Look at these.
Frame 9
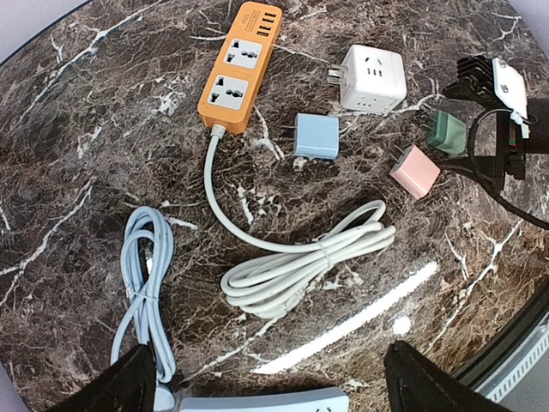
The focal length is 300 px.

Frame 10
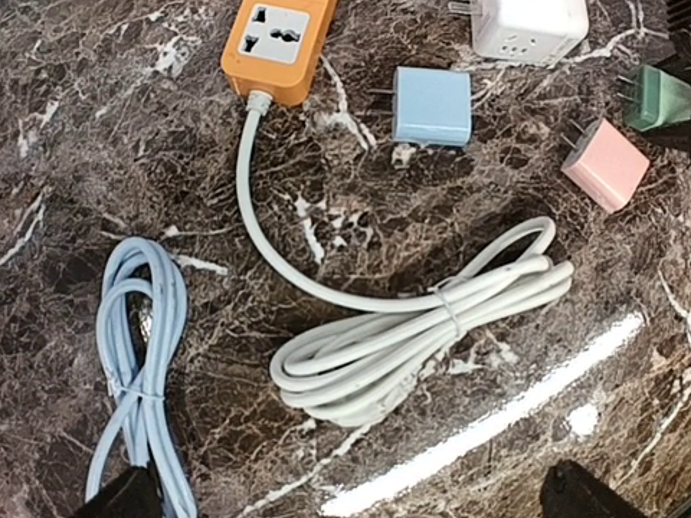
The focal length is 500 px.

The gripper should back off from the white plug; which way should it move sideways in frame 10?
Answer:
left
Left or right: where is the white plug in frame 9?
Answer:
right
